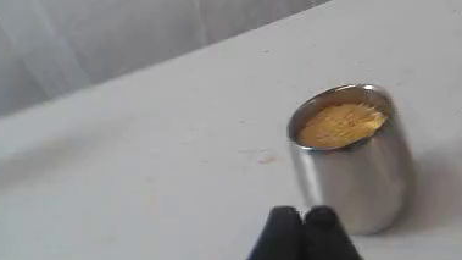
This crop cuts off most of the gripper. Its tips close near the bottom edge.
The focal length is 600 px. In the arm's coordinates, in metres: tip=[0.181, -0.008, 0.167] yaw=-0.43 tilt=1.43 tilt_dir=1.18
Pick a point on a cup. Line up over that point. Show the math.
Cup: pixel (351, 159)
Spot straight below the gripper: below the picture
Gap right in the picture ≈ 0.000 m
Gap up in the picture ≈ 0.180 m
Picture right, in the arm's axes = (cos(yaw), sin(yaw)) = (cos(-0.43), sin(-0.43)) = (0.909, -0.417)
Picture up, in the arm's axes = (-sin(yaw), cos(yaw)) = (0.417, 0.909)
Move = gap right × picture right + gap up × picture up = 0.000 × (0.909, -0.417) + 0.180 × (0.417, 0.909) = (0.075, 0.164) m
New position = tip + move = (0.181, -0.008) + (0.075, 0.164) = (0.256, 0.156) m
Length of the move = √(0.075² + 0.164²) = 0.180 m
Lined up before moving (within 0.02 m)? 0.180 ≥ 0.02, so no
